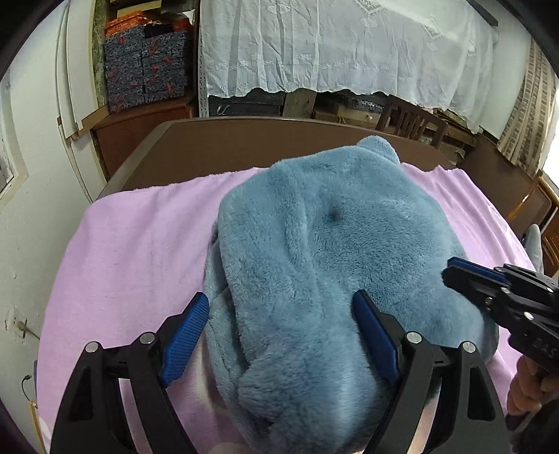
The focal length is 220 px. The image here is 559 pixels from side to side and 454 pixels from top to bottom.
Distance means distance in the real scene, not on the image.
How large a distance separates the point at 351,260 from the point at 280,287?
47 mm

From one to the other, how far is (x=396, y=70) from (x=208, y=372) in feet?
4.449

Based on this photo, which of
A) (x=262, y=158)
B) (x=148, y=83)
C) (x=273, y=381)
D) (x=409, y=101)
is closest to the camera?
(x=273, y=381)

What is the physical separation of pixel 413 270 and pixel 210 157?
313 mm

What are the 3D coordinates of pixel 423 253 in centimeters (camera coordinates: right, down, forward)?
(9.6, 1.1, 12.0)

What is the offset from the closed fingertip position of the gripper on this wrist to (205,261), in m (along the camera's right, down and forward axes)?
(-0.067, -0.014, 0.053)

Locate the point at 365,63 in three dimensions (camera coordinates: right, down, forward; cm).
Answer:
(42.5, -86.9, 74.4)

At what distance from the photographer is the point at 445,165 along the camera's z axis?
0.467 metres

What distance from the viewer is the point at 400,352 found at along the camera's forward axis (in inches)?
2.54

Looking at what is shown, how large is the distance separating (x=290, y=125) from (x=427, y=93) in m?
1.099

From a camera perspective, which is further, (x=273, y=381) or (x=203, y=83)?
(x=203, y=83)

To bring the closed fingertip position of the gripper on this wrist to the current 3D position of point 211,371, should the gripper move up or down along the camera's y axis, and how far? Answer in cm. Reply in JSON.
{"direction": "down", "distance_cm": 5.9}

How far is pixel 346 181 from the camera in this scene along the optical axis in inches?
6.11

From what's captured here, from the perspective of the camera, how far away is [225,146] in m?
0.341

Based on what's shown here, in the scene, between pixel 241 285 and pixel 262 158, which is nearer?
pixel 241 285

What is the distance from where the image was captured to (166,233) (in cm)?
20.0

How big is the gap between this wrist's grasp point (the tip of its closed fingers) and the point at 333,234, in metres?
0.050

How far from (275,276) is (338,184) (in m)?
0.087

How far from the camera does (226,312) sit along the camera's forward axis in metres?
0.120

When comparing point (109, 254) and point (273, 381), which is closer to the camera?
point (273, 381)

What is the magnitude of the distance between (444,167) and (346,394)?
64.2cm

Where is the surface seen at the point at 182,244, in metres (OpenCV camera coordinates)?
(-0.094, 0.007, 0.193)

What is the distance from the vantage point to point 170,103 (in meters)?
0.826

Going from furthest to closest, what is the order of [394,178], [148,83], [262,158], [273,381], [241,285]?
1. [148,83]
2. [262,158]
3. [394,178]
4. [241,285]
5. [273,381]

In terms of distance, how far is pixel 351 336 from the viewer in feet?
0.293

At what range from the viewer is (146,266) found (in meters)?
0.171

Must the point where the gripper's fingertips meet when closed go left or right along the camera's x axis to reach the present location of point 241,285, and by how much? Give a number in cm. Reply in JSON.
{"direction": "left", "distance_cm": 2.0}
